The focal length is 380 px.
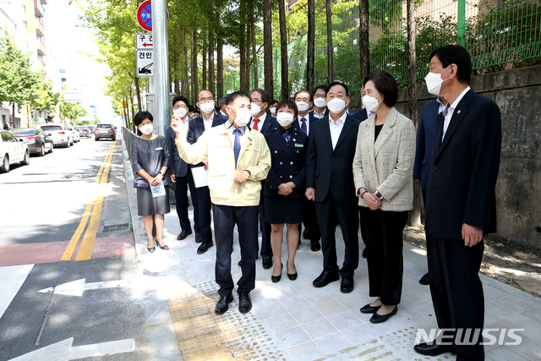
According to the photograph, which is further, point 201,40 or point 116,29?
point 116,29

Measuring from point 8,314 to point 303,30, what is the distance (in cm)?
2624

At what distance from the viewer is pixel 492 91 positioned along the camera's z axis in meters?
5.73

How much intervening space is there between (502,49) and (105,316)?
6.52 m

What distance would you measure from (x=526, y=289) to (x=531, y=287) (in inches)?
3.4

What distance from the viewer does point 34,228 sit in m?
7.45

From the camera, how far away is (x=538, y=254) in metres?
5.12

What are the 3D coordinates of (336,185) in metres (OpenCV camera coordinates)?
(0.71, 0.05, 4.13)

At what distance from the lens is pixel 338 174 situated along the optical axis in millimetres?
4121

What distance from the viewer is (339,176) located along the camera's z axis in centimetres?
412

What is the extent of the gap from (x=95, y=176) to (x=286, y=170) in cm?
1175

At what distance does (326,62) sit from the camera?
12.0m

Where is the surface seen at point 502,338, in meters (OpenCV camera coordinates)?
(1.94, 1.32, 3.20)

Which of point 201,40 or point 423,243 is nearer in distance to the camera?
point 423,243

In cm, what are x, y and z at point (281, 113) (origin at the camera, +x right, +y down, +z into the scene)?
(12, -78, 448)

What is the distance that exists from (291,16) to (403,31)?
17.8 meters

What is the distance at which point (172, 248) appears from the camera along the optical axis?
589 centimetres

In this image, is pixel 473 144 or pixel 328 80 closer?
pixel 473 144

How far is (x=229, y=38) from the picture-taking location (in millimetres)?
14055

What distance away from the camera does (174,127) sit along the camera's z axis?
11.7ft

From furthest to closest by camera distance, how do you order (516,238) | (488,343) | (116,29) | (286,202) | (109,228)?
(116,29) → (109,228) → (516,238) → (286,202) → (488,343)

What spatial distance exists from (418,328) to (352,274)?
96cm

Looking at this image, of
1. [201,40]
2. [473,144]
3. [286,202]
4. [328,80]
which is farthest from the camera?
[201,40]
